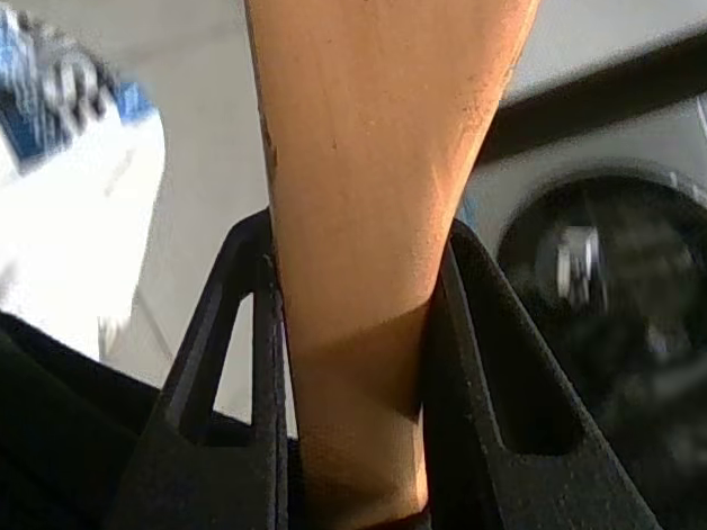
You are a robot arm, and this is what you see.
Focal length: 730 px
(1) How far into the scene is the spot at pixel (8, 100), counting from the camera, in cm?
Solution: around 61.2cm
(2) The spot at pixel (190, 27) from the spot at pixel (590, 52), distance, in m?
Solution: around 0.750m
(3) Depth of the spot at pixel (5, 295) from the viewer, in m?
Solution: around 0.577m
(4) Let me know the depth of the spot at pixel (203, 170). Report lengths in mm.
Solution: around 1335mm
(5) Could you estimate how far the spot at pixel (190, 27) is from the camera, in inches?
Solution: around 54.8in
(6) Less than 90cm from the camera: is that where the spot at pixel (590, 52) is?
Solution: no
